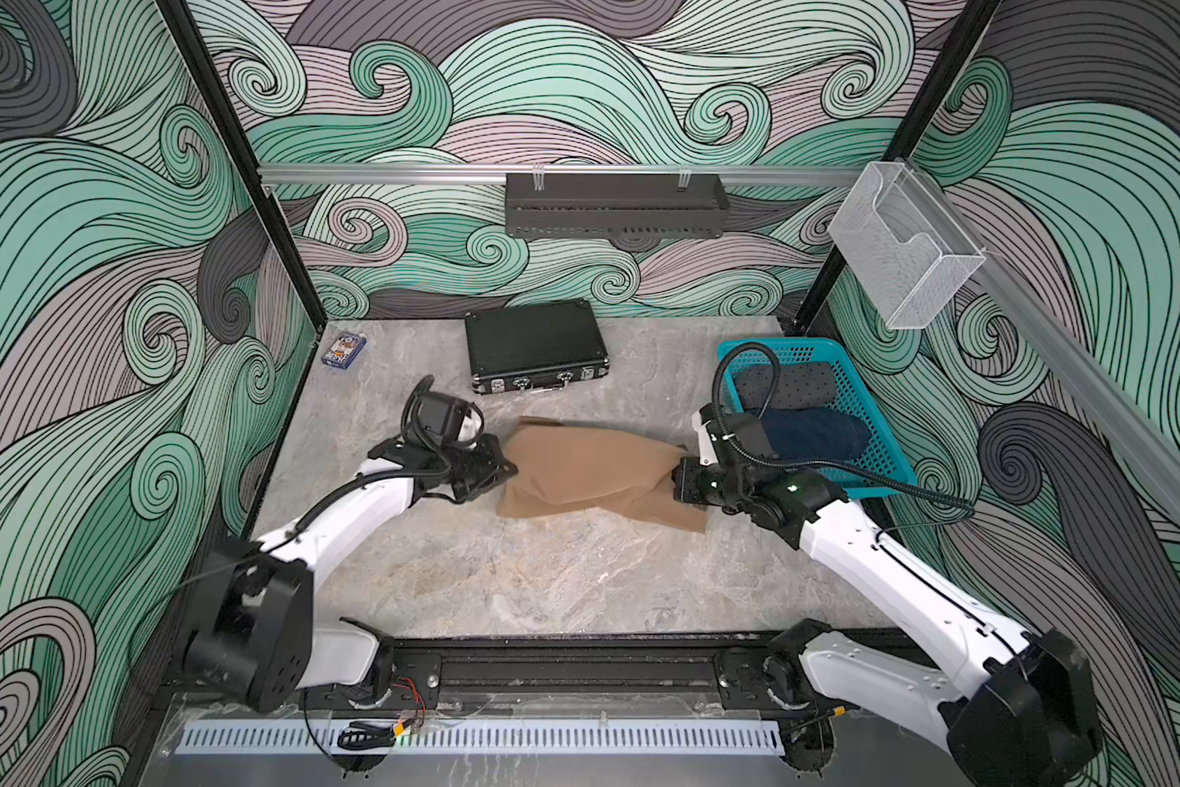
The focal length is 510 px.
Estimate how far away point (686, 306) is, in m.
1.260
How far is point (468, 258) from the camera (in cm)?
115.1
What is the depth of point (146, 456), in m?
0.735
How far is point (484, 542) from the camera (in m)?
0.892
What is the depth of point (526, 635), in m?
0.806
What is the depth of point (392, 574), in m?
0.858
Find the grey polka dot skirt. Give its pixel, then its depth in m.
(799, 385), 1.030 m
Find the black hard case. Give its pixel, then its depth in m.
(541, 347), 1.125 m
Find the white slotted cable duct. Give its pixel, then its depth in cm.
(191, 737), 71.3 cm
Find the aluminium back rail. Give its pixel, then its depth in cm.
(271, 174), 97.0 cm
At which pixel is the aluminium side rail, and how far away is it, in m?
(1125, 409), 0.574 m
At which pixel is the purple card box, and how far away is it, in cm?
(344, 350), 116.2 cm
